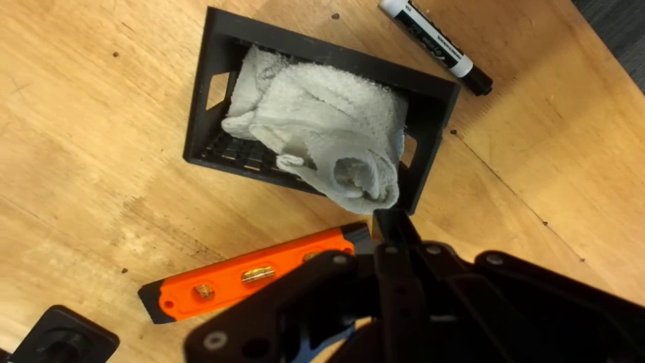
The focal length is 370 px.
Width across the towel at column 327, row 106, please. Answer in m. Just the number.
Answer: 0.061
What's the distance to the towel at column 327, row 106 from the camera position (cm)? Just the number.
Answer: 19.6
